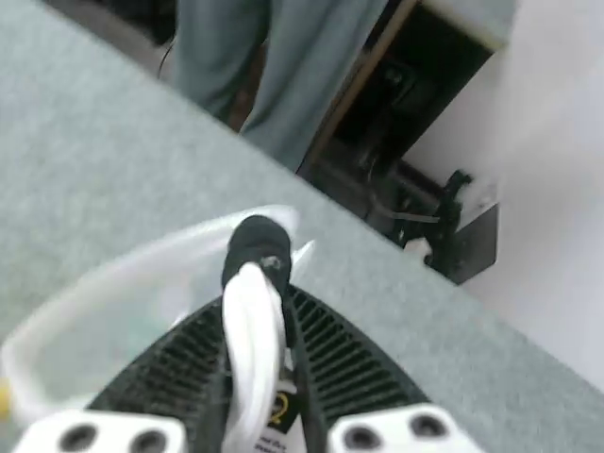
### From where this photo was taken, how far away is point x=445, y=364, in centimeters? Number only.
44.7

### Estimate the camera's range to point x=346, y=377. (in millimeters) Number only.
91

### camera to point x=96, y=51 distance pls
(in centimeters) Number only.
50.3

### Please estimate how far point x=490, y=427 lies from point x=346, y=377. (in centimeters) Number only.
40.6

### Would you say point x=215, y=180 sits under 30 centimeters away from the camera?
No.

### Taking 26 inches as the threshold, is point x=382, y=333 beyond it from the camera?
No.

